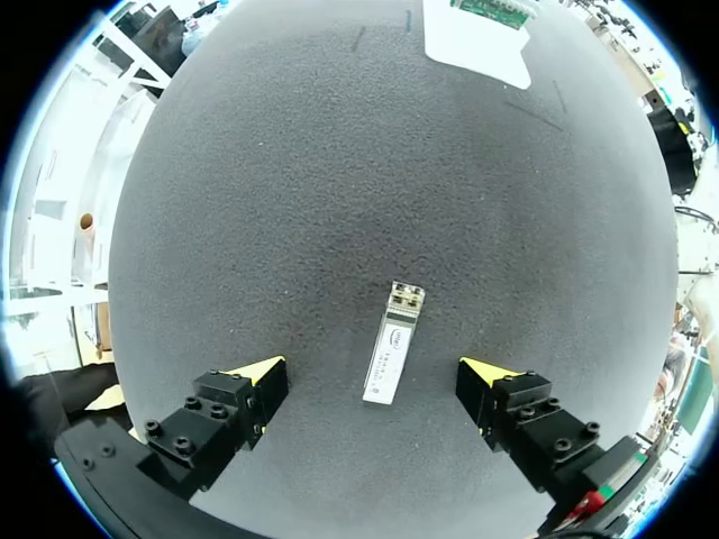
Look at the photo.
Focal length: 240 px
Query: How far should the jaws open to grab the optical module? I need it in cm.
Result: 1.4
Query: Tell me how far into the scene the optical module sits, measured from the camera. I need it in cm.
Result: 9.7
